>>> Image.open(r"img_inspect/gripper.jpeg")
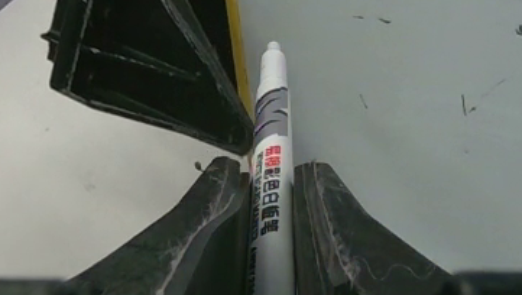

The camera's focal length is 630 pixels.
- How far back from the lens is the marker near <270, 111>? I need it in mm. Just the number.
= 172
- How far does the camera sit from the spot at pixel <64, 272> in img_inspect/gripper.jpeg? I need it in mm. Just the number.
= 468
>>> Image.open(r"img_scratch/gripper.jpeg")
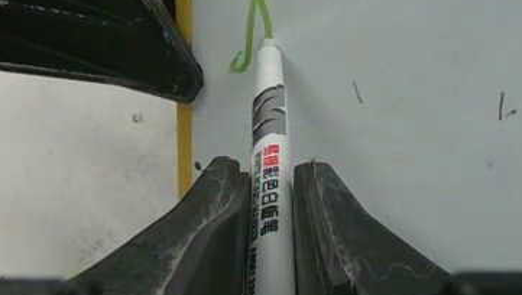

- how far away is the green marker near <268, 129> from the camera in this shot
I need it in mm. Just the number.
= 164
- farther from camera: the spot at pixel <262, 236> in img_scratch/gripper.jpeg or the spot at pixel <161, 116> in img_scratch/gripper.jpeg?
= spot at pixel <161, 116> in img_scratch/gripper.jpeg
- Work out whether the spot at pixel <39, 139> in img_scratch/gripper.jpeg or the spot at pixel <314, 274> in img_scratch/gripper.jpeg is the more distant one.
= spot at pixel <39, 139> in img_scratch/gripper.jpeg
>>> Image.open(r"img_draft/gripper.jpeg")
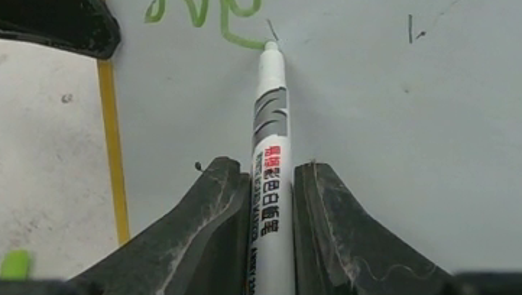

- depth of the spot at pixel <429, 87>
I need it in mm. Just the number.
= 206
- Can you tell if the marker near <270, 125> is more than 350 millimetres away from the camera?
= no
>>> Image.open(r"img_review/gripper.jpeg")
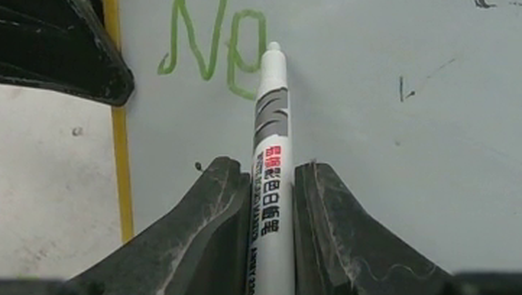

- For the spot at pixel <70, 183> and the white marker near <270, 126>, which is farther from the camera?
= spot at pixel <70, 183>
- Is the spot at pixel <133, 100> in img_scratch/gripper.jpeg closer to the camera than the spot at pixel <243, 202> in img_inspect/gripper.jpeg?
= no
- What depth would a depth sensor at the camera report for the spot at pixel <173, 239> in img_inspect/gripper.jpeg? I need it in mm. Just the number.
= 93
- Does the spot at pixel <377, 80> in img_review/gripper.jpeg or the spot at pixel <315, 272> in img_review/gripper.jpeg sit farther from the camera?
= spot at pixel <377, 80> in img_review/gripper.jpeg
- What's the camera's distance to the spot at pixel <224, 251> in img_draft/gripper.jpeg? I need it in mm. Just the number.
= 93
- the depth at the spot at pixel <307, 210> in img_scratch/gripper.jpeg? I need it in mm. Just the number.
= 109
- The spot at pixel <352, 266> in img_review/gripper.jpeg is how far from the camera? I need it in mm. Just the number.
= 82
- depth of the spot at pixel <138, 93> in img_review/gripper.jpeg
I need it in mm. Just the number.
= 252
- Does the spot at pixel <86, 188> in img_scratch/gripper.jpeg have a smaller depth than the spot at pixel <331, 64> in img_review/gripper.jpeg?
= no
